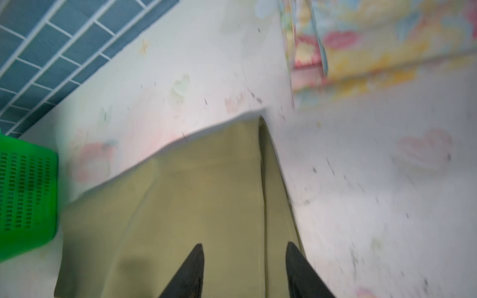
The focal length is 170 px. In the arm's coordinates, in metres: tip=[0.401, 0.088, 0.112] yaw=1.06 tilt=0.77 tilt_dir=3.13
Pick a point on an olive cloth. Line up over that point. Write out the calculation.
Olive cloth: pixel (206, 193)
Where the gripper would land: (278, 222)
Offset right in the picture ≈ -0.085 m
Offset up in the picture ≈ 0.028 m
Picture right, in the arm's axes = (cos(yaw), sin(yaw)) = (cos(1.06), sin(1.06)) = (0.489, 0.872)
Picture up, in the arm's axes = (-sin(yaw), cos(yaw)) = (-0.872, 0.489)
Move = offset right × picture right + offset up × picture up = -0.085 × (0.489, 0.872) + 0.028 × (-0.872, 0.489) = (-0.066, -0.060) m
Target = tip + move = (0.401, 0.088) + (-0.066, -0.060) = (0.335, 0.028) m
Distance to move = √((-0.066)² + (-0.060)²) = 0.089 m
Lined up before moving (within 0.02 m)? 0.089 ≥ 0.02, so no
